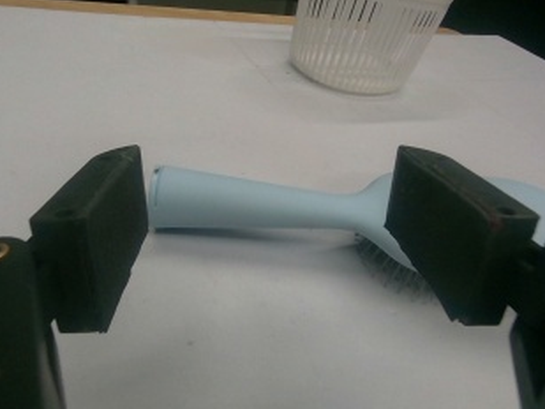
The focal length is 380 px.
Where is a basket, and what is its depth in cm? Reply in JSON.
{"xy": [365, 25], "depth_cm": 31.6}
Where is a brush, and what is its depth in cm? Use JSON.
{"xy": [198, 200], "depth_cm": 17.7}
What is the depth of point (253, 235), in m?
0.202
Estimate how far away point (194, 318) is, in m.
0.160
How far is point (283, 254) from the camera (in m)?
0.196
